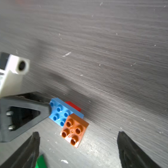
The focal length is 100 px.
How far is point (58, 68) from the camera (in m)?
0.239
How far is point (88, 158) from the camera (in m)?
0.185
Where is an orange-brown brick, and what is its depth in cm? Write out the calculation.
Location: (74, 130)
Edges: (63, 124), (83, 134)
Apparent size = √((83 − 63)² + (134 − 124)²) = 22 px
Actual size ≈ 3.1 cm
Depth = focal length × actual size ÷ apparent size = 100 × 3.1 ÷ 22 = 14.1 cm
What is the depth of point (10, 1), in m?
0.371
